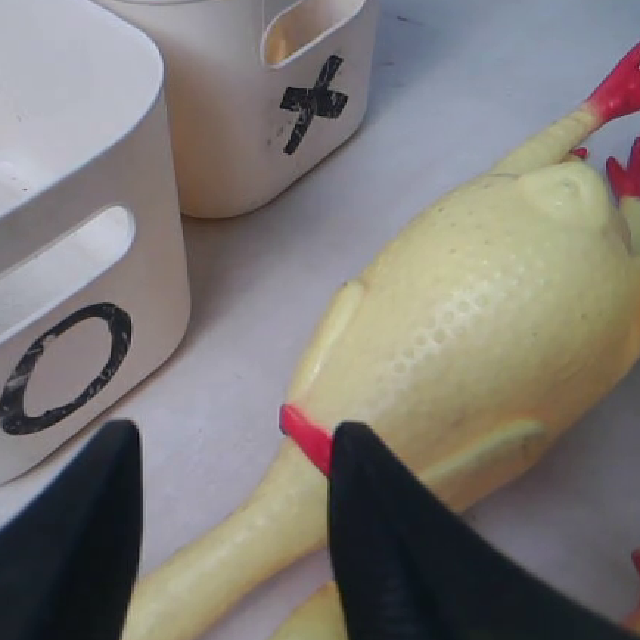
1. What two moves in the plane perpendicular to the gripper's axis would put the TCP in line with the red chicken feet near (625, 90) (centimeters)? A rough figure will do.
16 to the right; 4 up
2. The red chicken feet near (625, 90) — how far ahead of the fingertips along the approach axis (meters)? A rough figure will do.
0.21
